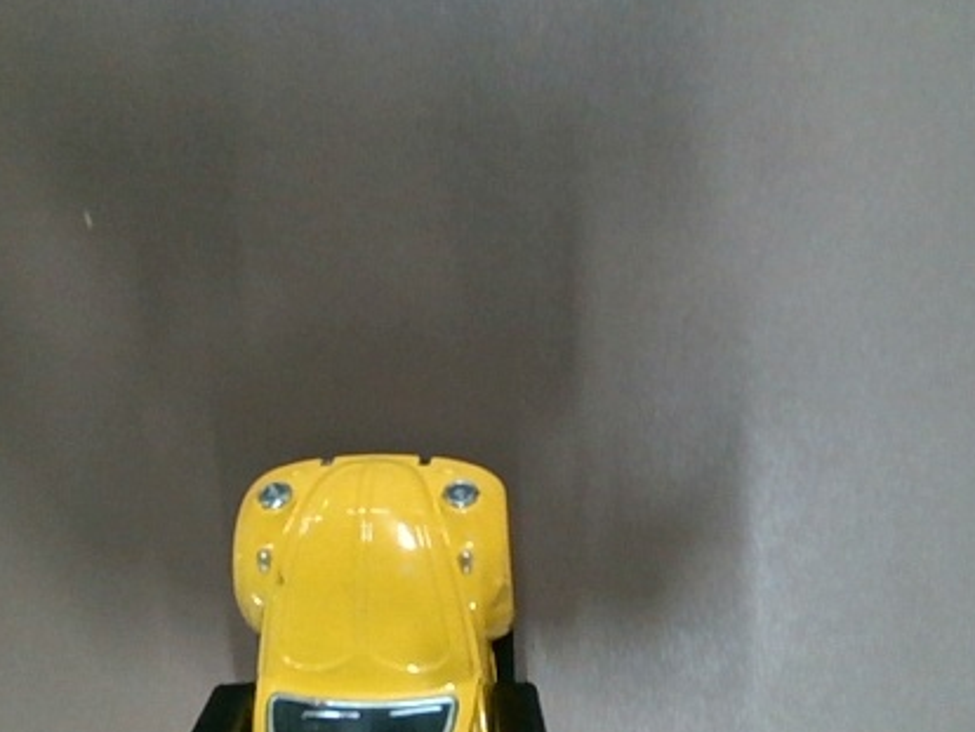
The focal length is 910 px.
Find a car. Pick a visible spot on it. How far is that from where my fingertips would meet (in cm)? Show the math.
Where the fingertips would meet: pixel (376, 726), depth ≈ 16.4 cm
Car: pixel (370, 556), depth ≈ 14.2 cm
Forward = object depth - fingertip depth = 14.2 - 16.4 = -2.2 cm
Right of the fingertips ≈ 0.1 cm
Down from the fingertips ≈ -3.5 cm
Straight-line distance = √(forward² + right² + down²) = √((-2.2)² + 0.1² + (-3.5)²) = 4.1 cm
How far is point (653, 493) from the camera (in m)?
0.158
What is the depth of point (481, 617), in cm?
14.6
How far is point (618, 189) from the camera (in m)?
0.153
